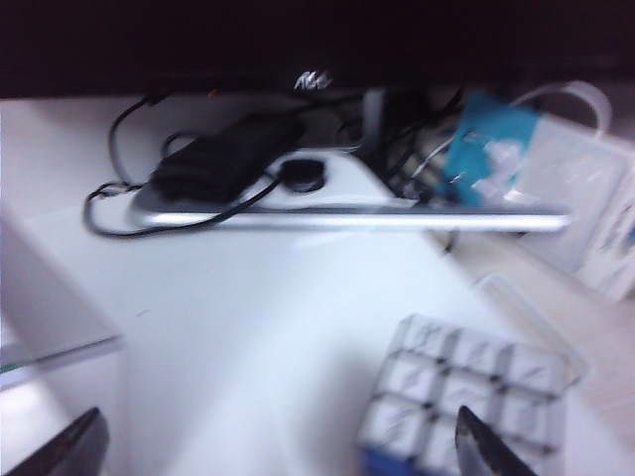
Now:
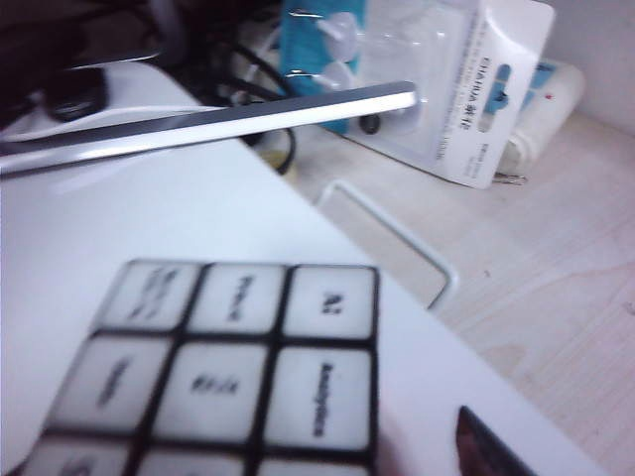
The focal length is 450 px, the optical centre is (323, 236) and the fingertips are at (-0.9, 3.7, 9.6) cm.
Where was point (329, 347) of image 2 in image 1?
[535, 393]
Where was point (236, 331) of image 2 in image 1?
[480, 370]
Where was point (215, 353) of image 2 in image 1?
[469, 379]
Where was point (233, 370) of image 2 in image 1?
[481, 390]
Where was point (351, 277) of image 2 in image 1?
[549, 357]
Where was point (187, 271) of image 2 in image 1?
[445, 329]
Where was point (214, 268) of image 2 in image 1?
[464, 332]
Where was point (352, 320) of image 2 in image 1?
[549, 382]
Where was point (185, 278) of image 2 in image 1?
[444, 333]
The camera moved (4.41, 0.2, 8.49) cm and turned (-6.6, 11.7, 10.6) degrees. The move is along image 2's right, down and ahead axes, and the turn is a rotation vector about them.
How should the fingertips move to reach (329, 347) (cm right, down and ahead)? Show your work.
In image 1: (535, 393)
Lens distortion: small
Corrected for the turn = (535, 393) rotated by (6.6, -11.7, -10.6) degrees = (445, 299)
Parallax in x = 445 - 329 = 116 px
Pixels from centre = 445 - 323 = 122 px
Depth = (focal length · move right - pixels from centre · move ahead) / parallax = (450 · 4.41 - 122 · 8.49) / 116 = (1984.5 - 1035.78) / 116 = 948.72 / 116 = 8.2 cm
Right of the camera = (x - centre x) · depth / focal length = (329 - 323) · 8.2 / 450 = 0.1 cm
Down from the camera = (y - centre y) · depth / focal length = (347 - 236) · 8.2 / 450 = 2.0 cm
From the fingertips = (right, down, depth) - fingertips = (0.1, 2.0, 8.2) - (-0.9, 3.7, 9.6) = (1.0, -1.7, -1.4) cm
Would closing now pinch that exact spot? no
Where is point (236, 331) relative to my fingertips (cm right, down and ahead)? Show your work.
In image 1: (480, 370)
Lens distortion: small
Corrected for the turn = (480, 370) rotated by (6.6, -11.7, -10.6) degrees = (396, 290)
Parallax in x = 396 - 236 = 160 px
Pixels from centre = 396 - 323 = 73 px
Depth = (focal length · move right - pixels from centre · move ahead) / parallax = (450 · 4.41 - 73 · 8.49) / 160 = (1984.5 - 619.77) / 160 = 1364.73 / 160 = 8.5 cm
Right of the camera = (x - centre x) · depth / focal length = (236 - 323) · 8.5 / 450 = -1.6 cm
Down from the camera = (y - centre y) · depth / focal length = (331 - 236) · 8.5 / 450 = 1.8 cm
From the fingertips = (right, down, depth) - fingertips = (-1.6, 1.8, 8.5) - (-0.9, 3.7, 9.6) = (-0.7, -1.9, -1.1) cm
Would closing now pinch that exact spot? no
